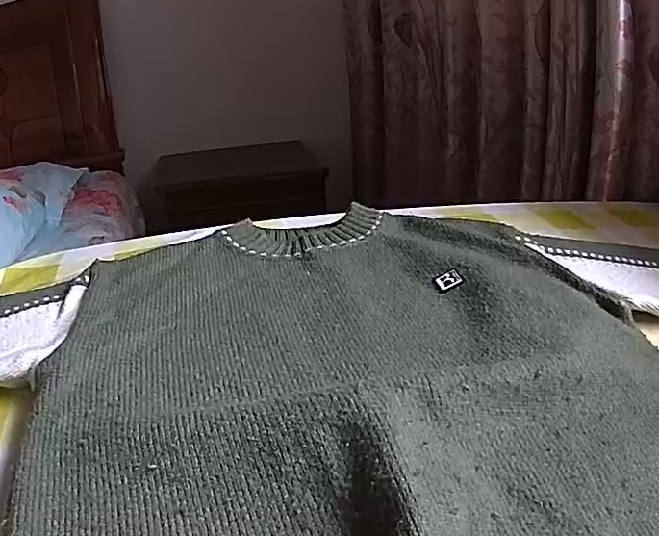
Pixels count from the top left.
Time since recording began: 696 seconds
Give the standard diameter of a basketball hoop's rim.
18 inches (about 46 cm)

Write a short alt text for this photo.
A knitted sweater laid out flat on a checked cloth in a bedroom.

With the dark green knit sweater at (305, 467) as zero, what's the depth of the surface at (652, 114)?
0.45 m

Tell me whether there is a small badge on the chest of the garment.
Yes, there is.

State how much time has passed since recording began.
696 seconds

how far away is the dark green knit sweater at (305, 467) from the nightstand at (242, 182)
1.41 m

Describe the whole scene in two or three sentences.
A grey-green knit sweater with white sections on its sleeves is spread out on a yellow and white checked surface. Behind it are a dark wooden cabinet, patterned curtains, and part of a wooden headboard with floral and light blue bedding.

